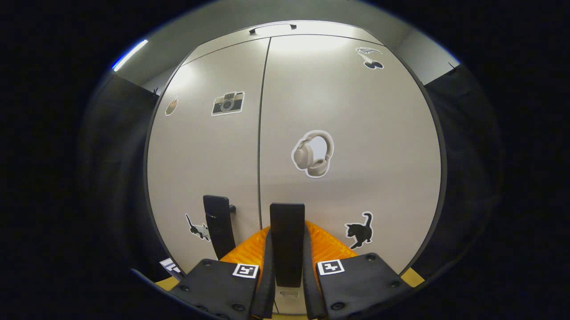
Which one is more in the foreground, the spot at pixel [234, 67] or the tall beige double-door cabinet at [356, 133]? tall beige double-door cabinet at [356, 133]
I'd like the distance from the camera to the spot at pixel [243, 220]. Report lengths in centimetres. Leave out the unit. 15.9
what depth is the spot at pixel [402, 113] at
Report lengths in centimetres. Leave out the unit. 13.4
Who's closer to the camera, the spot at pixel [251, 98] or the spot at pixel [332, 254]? spot at pixel [332, 254]
